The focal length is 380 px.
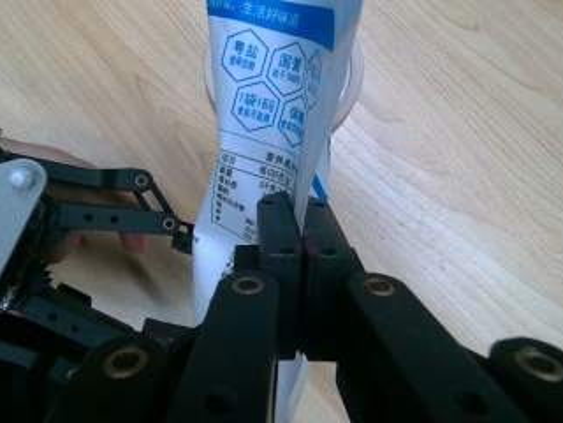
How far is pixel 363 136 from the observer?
28.2 cm

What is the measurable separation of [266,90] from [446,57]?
0.749 ft

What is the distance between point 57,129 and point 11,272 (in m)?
0.163

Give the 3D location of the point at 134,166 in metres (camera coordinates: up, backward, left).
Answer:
(0.032, -0.265, 0.105)

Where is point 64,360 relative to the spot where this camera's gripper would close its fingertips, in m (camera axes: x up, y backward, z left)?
(-0.053, -0.039, 0.092)

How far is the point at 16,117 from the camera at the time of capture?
0.261 meters

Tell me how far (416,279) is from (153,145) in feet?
0.682

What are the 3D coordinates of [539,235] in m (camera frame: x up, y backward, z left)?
(-0.017, -0.286, -0.185)

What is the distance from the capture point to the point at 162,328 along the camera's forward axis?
0.175 metres

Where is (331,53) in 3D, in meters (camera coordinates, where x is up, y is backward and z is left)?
(0.043, -0.105, -0.013)

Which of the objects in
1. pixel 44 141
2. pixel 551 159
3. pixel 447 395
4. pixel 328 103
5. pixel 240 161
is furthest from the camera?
pixel 551 159

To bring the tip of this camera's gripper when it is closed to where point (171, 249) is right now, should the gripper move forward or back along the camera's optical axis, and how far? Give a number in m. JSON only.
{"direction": "forward", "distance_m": 0.147}

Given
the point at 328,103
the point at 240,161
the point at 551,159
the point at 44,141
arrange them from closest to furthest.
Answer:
the point at 328,103 → the point at 240,161 → the point at 44,141 → the point at 551,159

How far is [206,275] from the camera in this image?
6.05 inches

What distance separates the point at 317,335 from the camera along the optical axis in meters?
0.085

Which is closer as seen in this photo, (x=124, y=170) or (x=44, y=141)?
(x=124, y=170)

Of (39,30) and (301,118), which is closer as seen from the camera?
(301,118)

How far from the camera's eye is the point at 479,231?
0.282m

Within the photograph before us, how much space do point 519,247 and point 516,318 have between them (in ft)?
0.163

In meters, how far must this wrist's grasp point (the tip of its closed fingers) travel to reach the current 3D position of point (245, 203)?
0.037

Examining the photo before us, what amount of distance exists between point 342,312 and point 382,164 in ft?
0.713

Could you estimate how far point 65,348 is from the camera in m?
0.155

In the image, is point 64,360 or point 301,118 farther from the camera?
point 64,360

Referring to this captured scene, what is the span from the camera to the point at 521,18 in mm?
305

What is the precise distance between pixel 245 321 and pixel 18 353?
12.9 cm

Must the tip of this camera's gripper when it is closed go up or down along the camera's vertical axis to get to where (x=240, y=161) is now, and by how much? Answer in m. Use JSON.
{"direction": "up", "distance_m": 0.027}

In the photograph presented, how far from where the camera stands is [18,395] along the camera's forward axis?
268mm
